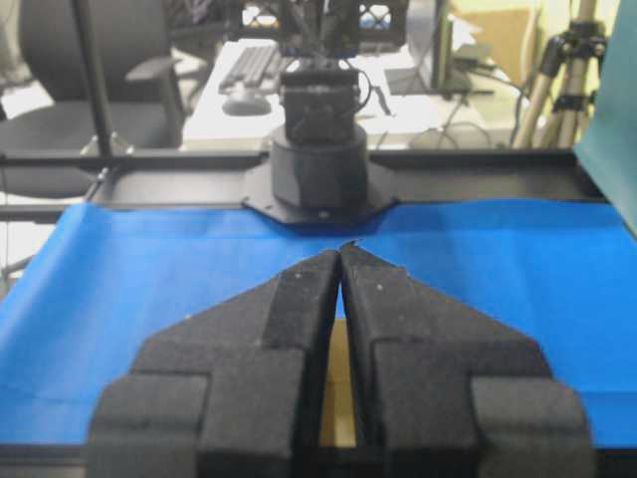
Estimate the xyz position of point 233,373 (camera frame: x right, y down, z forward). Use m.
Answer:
(-0.011, 0.016, 0.084)

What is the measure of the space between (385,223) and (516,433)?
674mm

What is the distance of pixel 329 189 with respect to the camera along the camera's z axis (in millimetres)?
734

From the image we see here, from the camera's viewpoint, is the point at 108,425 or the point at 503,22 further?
the point at 503,22

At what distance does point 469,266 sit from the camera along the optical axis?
67.7 centimetres

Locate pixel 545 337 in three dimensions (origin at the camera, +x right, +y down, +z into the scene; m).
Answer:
(0.208, 0.080, 0.581)

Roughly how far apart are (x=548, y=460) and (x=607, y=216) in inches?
29.85

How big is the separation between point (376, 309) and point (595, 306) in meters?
0.571

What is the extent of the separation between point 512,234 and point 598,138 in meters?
0.194

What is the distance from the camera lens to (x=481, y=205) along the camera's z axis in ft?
2.584

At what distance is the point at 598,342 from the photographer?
0.575 m

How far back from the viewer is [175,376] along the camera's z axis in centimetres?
8.2

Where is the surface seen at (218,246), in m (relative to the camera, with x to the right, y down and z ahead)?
(-0.107, -0.002, 0.724)

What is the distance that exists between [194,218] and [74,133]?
3.597 feet

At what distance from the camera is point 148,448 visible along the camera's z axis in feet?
0.260

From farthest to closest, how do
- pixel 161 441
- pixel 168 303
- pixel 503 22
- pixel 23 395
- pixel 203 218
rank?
1. pixel 503 22
2. pixel 203 218
3. pixel 168 303
4. pixel 23 395
5. pixel 161 441

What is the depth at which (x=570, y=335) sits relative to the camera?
22.96 inches

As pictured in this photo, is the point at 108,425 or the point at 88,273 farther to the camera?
the point at 88,273

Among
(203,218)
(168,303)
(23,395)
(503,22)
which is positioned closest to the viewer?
(23,395)

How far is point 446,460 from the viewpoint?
78mm

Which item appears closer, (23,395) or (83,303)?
(23,395)

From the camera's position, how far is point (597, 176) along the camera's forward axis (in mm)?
810

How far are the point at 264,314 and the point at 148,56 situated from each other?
1881 millimetres
